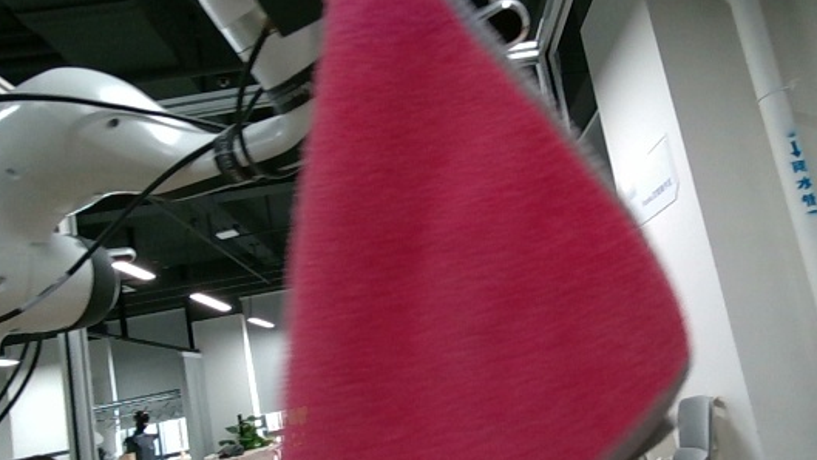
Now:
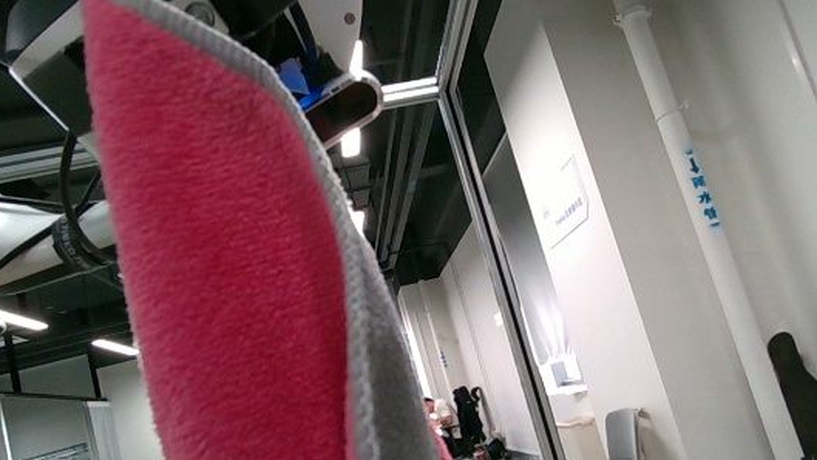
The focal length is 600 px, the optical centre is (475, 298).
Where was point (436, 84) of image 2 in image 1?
[536, 47]
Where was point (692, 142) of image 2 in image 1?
[796, 125]
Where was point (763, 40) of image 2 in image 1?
out of view
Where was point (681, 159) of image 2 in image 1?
[782, 142]
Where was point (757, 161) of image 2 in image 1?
out of view
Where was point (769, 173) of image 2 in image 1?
out of view
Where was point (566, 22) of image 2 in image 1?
out of view
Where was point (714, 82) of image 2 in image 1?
out of view
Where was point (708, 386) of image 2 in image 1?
[790, 380]
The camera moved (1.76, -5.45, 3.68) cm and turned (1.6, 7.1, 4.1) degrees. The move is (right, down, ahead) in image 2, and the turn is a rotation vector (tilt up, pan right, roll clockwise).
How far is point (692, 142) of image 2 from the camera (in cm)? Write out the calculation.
Match in image 1: (796, 125)
Lens distortion: small
With the camera's turn undone = (796, 125) rotated by (-1.6, -7.1, -4.1) degrees = (692, 133)
Parallax in y = 133 - 142 = -9 px, too small to triangulate
Estimated depth: about 282.4 cm
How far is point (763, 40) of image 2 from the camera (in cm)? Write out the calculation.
Match in image 1: out of view, so can't triangulate
Estimated depth: about 245.1 cm
